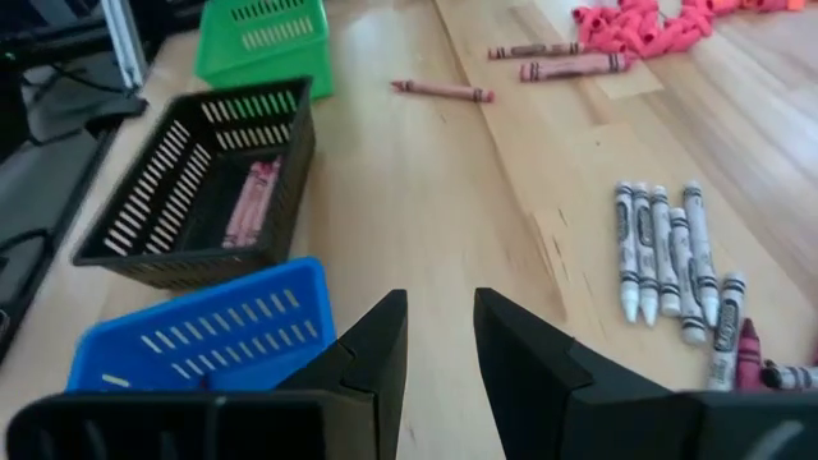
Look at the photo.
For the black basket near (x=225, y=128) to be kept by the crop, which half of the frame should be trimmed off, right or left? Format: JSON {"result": "right"}
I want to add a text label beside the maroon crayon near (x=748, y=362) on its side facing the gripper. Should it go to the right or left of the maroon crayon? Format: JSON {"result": "left"}
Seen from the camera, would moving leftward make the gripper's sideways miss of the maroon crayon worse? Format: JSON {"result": "yes"}
